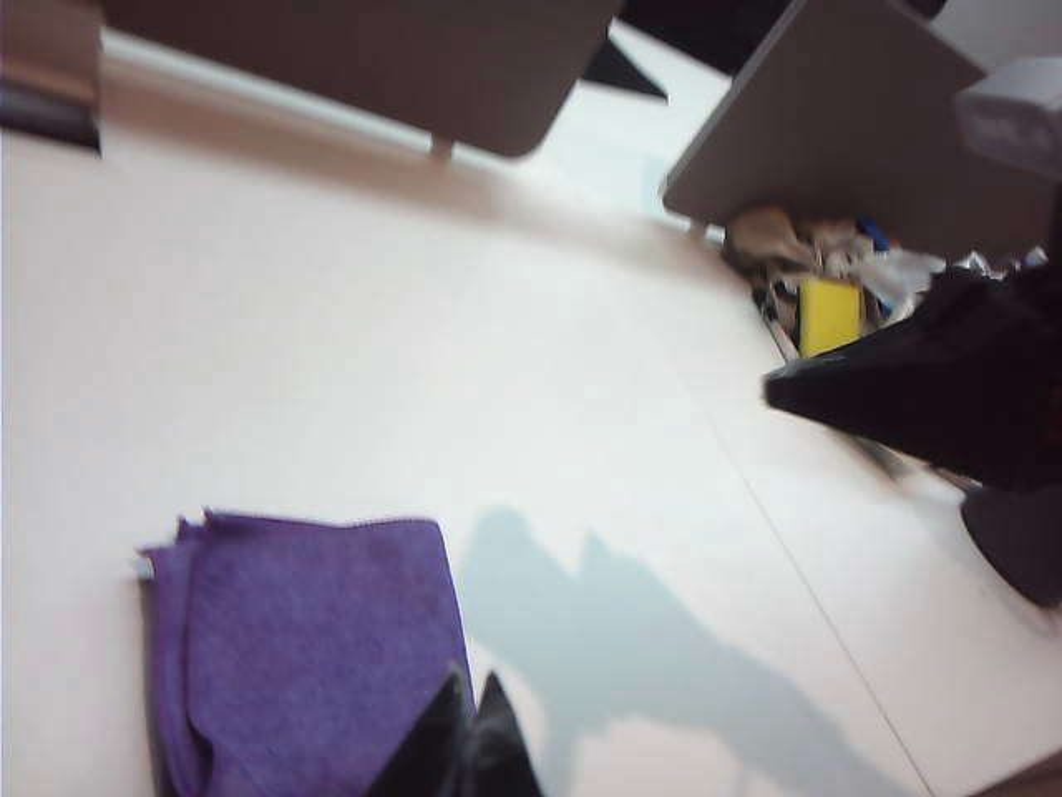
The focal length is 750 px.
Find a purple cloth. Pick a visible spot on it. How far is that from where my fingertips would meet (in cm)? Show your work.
Where the fingertips would meet: at (471, 702), depth ≈ 9.5 cm
Purple cloth: at (304, 638), depth ≈ 37.7 cm
Ahead = object depth - fingertip depth = 37.7 - 9.5 = 28.2 cm
Right of the fingertips ≈ -11.1 cm
Down from the fingertips ≈ 8.1 cm
Distance = √(ahead² + right² + down²) = √(28.2² + (-11.1)² + 8.1²) = 31.4 cm
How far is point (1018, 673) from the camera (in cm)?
72.1
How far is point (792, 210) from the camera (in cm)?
102.4
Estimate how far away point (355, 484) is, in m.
0.47
